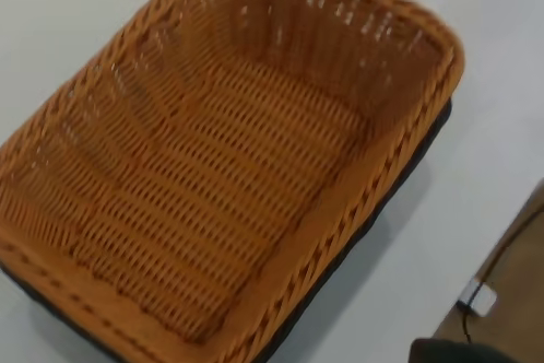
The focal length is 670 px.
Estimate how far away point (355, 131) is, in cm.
51.7
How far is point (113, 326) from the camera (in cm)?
36.5
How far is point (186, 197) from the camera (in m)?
0.50
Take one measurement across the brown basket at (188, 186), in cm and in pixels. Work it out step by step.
True span ≈ 21.1 cm
Edges: (99, 52), (349, 244)
Span in the image = sqrt((349 - 99)^2 + (244 - 52)^2) = 315 px
